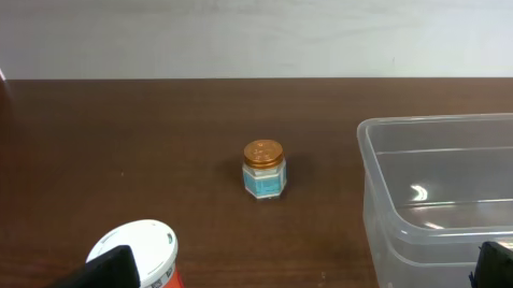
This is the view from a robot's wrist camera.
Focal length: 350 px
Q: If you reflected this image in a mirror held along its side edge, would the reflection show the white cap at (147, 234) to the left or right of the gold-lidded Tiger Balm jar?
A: right
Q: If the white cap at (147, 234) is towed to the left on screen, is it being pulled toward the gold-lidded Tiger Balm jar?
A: no
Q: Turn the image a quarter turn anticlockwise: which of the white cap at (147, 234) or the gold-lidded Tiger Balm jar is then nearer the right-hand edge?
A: the white cap
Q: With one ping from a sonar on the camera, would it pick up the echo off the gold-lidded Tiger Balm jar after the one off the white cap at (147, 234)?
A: yes
